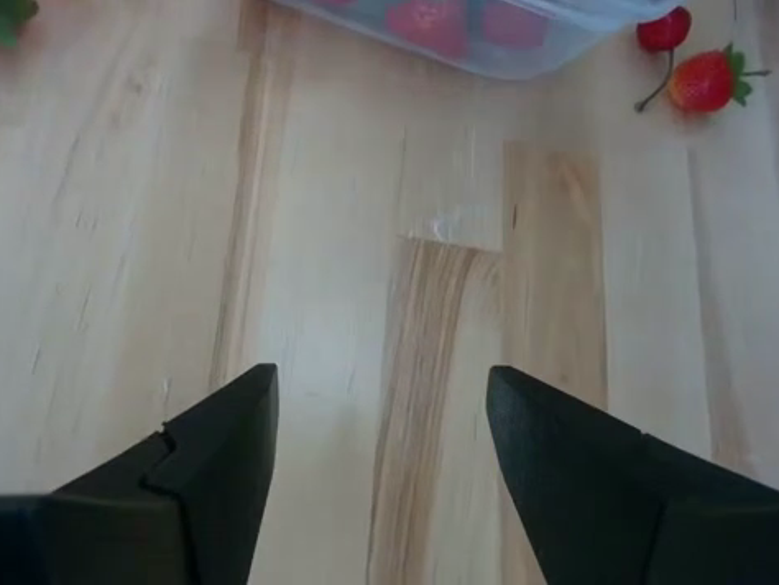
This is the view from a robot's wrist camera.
How far forward must the end effector still travel before its fingertips draw even with the strawberry near (436,28)? Answer: 0.122 m
Lateral offset direction of the strawberry near (436,28) relative to the TCP: left or right? Answer: right
In the gripper's frame of reference, is the strawberry near (436,28) up or down from the jaws' axis, and how much? Answer: 0.081 m up
